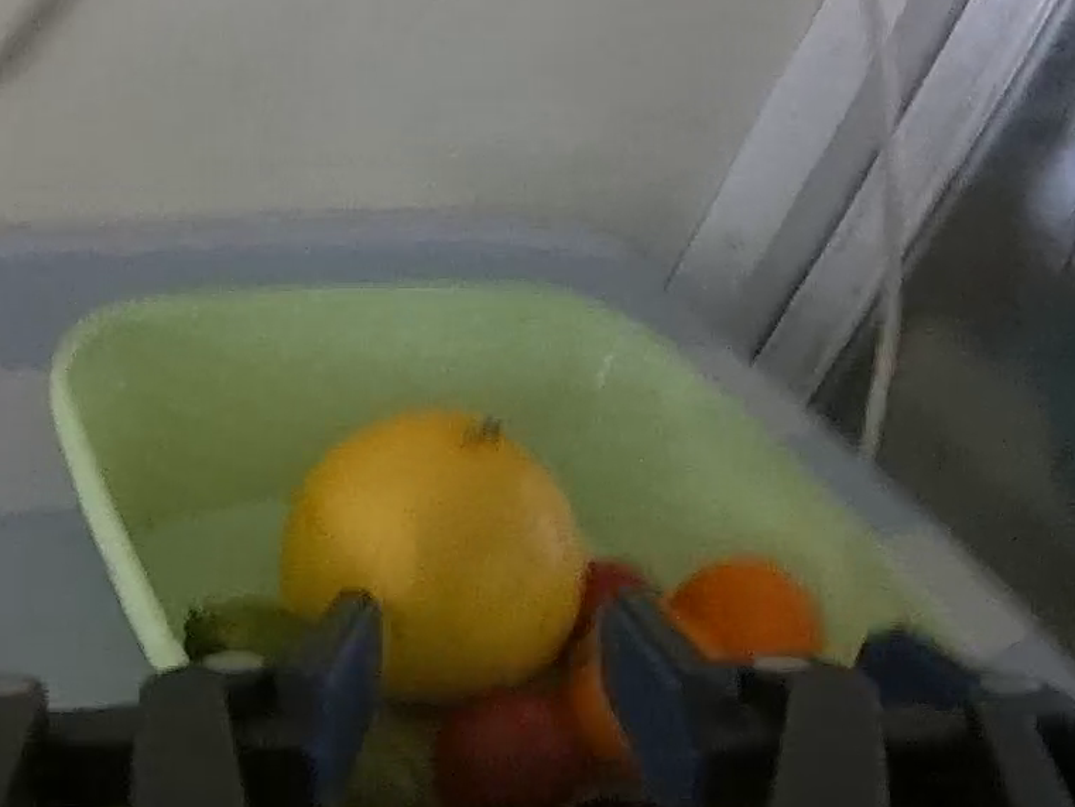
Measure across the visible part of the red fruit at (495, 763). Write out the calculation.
Physical size ~ 3.0 cm
Endpoints: (434, 763), (591, 763)
Size in pixels = 591 - 434 = 157 px
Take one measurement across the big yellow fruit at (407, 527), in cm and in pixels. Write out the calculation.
Physical size ~ 6.1 cm
Endpoints: (327, 455), (552, 658)
Size in pixels = sqrt((552 - 327)**2 + (658 - 455)**2) = 303 px
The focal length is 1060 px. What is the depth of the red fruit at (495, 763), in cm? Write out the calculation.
Distance from the camera = focal length * physical size / size in pixels = 1060 * 3.0 / 157 = 20.3 cm
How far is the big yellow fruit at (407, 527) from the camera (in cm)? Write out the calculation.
Distance from the camera = focal length * physical size / size in pixels = 1060 * 6.1 / 303 = 21.3 cm
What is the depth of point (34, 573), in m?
0.21
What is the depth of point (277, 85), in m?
0.36
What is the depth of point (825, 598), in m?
0.25
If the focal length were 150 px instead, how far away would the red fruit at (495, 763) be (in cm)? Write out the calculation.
Distance from the camera = focal length * physical size / size in pixels = 150 * 3.0 / 157 = 2.9 cm
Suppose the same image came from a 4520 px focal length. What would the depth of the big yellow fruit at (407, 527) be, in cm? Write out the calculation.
Distance from the camera = focal length * physical size / size in pixels = 4520 * 6.1 / 303 = 91.0 cm
